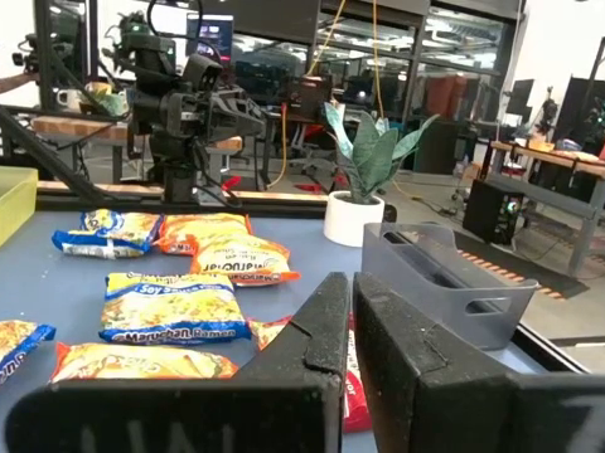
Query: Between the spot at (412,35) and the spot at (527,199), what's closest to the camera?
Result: the spot at (527,199)
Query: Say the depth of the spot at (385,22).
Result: 4.45 m
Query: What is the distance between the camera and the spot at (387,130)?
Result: 0.59 m
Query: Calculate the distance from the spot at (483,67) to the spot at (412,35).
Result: 1.00 m
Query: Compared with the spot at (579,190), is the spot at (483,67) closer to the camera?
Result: no
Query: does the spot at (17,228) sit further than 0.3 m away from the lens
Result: yes
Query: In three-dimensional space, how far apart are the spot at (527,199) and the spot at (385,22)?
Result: 2.45 m
